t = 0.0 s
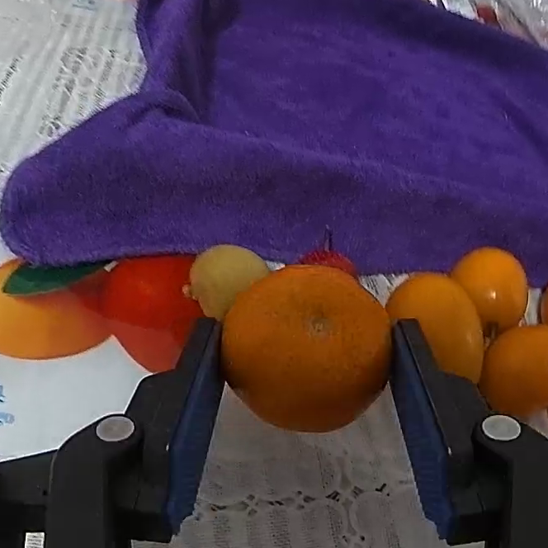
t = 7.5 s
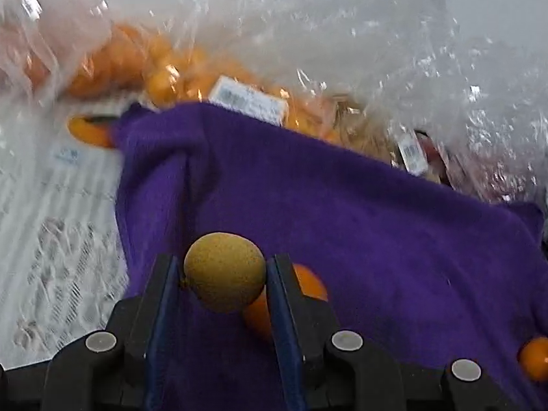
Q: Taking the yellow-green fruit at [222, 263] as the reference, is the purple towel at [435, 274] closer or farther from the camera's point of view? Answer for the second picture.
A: farther
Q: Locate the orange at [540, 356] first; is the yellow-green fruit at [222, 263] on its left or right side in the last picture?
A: left
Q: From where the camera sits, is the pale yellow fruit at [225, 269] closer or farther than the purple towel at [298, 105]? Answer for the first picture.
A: closer
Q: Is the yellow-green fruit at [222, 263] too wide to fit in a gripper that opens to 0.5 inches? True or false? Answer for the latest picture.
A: true
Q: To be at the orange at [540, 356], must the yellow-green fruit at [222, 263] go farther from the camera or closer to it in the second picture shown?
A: farther
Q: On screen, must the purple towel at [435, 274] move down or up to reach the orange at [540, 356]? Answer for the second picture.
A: down
